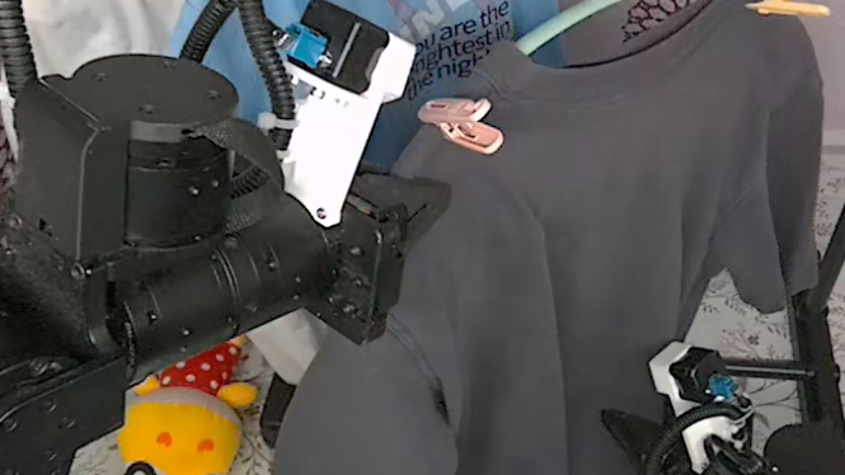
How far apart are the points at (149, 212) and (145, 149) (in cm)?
2.6
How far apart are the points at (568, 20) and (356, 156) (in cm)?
16.4
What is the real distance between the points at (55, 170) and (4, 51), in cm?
4.5
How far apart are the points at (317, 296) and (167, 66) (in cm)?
12.7
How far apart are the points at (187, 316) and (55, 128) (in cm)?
9.5
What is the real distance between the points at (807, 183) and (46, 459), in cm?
59.6
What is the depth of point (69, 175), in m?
0.309
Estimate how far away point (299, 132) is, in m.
0.408
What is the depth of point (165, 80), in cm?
34.6
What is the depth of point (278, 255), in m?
0.408
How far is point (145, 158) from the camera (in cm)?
32.4
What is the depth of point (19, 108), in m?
0.315
